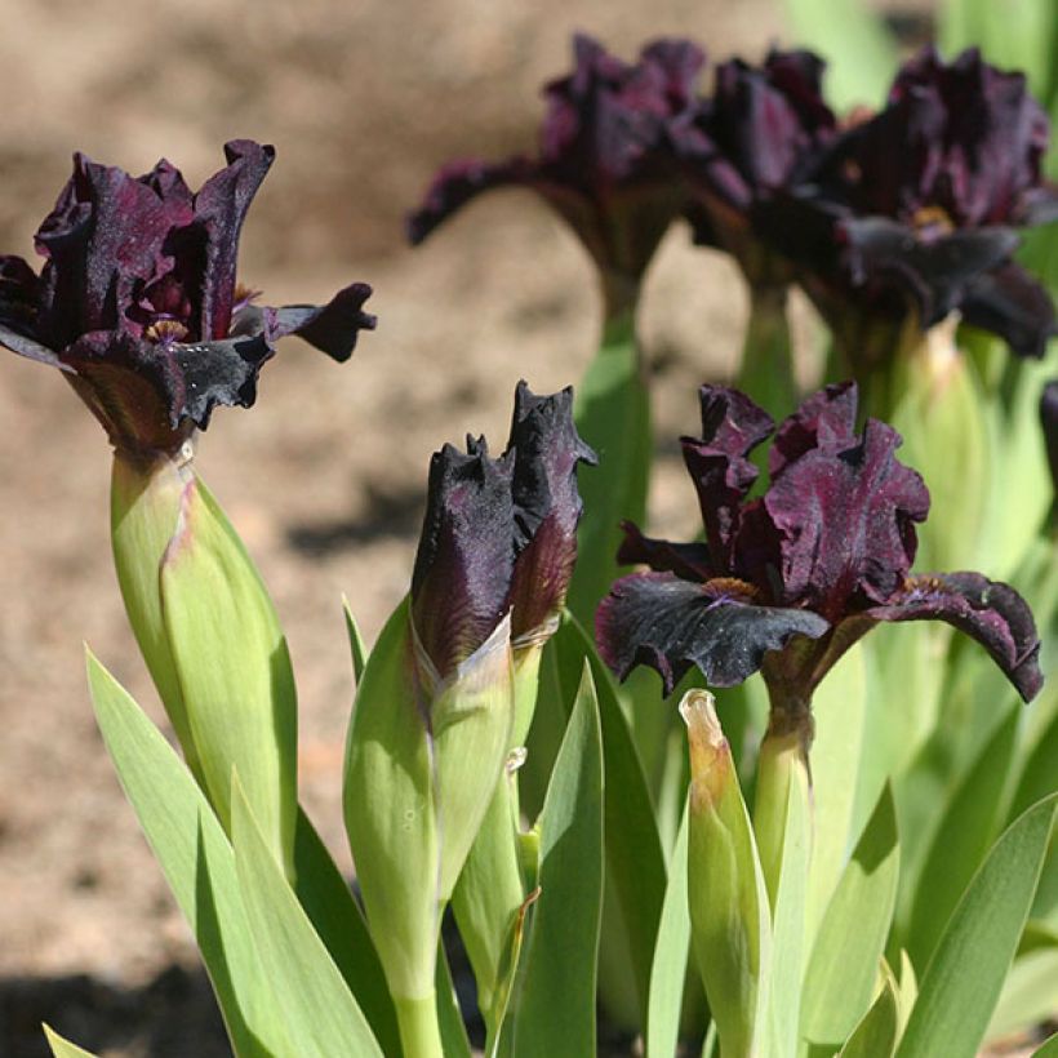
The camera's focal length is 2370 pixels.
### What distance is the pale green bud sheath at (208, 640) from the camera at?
12.9 in

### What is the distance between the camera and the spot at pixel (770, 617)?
12.0 in

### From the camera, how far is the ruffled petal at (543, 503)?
12.0 in

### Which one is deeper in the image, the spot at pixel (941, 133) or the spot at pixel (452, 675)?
The spot at pixel (941, 133)

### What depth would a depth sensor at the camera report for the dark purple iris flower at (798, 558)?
12.1 in

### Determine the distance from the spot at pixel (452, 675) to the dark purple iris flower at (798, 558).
1.9 in

